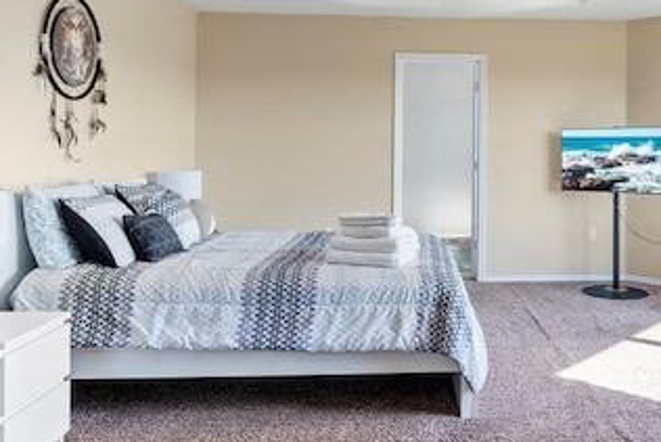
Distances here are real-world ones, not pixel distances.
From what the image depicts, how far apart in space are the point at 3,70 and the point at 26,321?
1.30 metres

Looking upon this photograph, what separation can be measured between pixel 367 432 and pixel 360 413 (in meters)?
0.20

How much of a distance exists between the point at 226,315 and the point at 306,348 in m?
0.38

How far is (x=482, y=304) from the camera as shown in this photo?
4.83 m

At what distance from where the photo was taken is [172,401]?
3.33 m

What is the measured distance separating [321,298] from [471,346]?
0.72 m

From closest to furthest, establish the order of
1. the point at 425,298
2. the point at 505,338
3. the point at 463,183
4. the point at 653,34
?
the point at 425,298, the point at 505,338, the point at 653,34, the point at 463,183

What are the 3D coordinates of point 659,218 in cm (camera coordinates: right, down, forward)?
(296, 0, 514)

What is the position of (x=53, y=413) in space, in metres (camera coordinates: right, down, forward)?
(-1.04, 0.74, 2.82)

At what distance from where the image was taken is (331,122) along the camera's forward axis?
226 inches

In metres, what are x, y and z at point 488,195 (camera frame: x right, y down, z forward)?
(1.47, -0.23, 5.58)

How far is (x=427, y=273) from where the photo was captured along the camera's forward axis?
3001 mm

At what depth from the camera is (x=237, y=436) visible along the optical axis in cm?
288

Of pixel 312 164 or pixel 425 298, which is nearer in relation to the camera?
pixel 425 298

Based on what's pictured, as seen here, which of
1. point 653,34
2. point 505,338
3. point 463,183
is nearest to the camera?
point 505,338

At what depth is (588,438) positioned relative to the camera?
2.55 m

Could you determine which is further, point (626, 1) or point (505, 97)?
point (505, 97)

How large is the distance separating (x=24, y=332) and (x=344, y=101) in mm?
3628

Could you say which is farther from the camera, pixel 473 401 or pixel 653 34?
pixel 653 34

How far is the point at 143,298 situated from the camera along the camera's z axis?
3.05m

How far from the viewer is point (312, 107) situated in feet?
18.9

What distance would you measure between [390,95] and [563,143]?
5.38 feet

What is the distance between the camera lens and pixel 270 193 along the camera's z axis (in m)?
5.88
